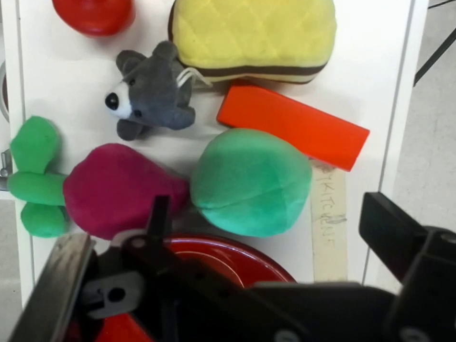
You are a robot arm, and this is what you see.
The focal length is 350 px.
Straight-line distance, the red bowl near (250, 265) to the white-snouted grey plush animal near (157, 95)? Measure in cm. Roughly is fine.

12 centimeters

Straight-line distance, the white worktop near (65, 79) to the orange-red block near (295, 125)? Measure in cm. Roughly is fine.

15 centimeters

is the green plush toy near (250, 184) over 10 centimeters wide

no

